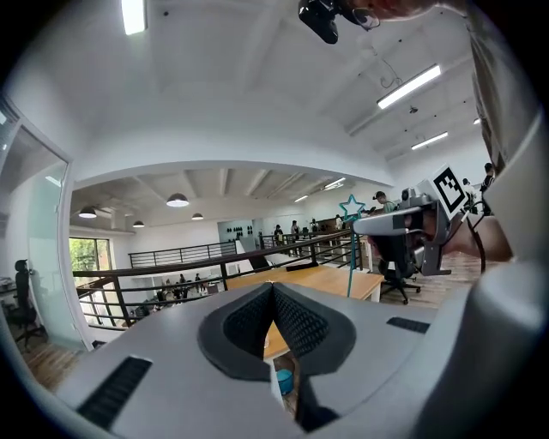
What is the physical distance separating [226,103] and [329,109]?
2263 mm

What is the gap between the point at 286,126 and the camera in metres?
2.000

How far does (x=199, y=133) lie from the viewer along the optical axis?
54.60 inches

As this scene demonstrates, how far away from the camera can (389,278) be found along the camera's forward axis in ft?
4.242

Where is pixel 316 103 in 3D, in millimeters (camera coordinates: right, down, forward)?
(898, -2502, 2158)

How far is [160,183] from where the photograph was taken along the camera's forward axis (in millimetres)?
3791

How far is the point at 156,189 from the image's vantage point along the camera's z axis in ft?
13.167

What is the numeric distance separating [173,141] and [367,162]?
171.68 inches

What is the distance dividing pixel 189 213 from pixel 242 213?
2.766 m

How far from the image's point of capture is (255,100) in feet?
6.003

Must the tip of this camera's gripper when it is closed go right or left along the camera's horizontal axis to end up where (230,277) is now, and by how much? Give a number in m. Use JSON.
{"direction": "left", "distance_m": 0.511}

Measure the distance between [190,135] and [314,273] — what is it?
2.193m

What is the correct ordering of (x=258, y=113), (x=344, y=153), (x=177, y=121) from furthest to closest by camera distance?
(x=344, y=153), (x=258, y=113), (x=177, y=121)

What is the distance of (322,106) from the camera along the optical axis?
224.9cm

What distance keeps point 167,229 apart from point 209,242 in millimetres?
2295

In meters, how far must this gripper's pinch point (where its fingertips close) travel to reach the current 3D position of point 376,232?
0.143

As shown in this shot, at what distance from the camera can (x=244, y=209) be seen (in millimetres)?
7028

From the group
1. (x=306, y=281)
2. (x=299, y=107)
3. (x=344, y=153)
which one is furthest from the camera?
(x=344, y=153)

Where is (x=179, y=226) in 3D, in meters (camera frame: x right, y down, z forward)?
(-4.842, 0.387, 5.764)

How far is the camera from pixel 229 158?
4.917 ft

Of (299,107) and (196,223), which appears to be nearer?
(299,107)

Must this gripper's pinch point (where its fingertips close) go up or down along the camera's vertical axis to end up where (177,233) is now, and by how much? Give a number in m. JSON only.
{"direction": "down", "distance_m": 0.682}

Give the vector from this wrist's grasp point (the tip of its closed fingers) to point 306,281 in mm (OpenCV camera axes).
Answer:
(261, 468, 891)

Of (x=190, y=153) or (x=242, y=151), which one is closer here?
(x=190, y=153)

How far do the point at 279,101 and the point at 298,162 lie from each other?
148.6 cm

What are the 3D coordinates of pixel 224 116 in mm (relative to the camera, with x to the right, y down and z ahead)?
(-747, -1545, 1561)

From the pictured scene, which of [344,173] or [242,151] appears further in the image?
[344,173]
